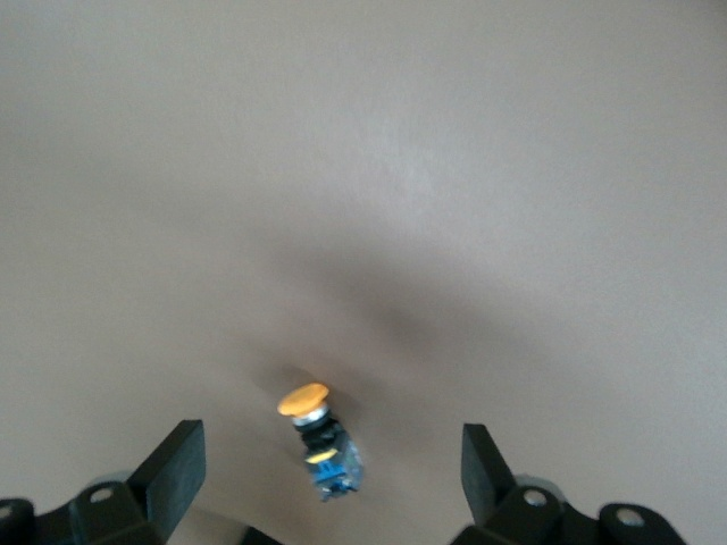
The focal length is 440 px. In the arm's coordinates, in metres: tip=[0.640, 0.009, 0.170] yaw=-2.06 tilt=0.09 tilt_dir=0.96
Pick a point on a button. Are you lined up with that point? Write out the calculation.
Button: at (319, 436)
Where the gripper would land: (370, 329)
Offset right in the picture ≈ -0.037 m
Offset up in the picture ≈ -0.074 m
Picture right, in the arm's axes = (cos(yaw), sin(yaw)) = (cos(-2.06), sin(-2.06)) = (-0.470, -0.883)
Picture up, in the arm's axes = (-sin(yaw), cos(yaw)) = (0.883, -0.470)
Move = offset right × picture right + offset up × picture up = -0.037 × (-0.470, -0.883) + (-0.074) × (0.883, -0.470) = (-0.048, 0.067) m
New position = tip + move = (0.640, 0.009) + (-0.048, 0.067) = (0.592, 0.076) m
Length of the move = √((-0.048)² + 0.067²) = 0.082 m
Lined up (within 0.02 m)? 0.082 ≥ 0.02, so no
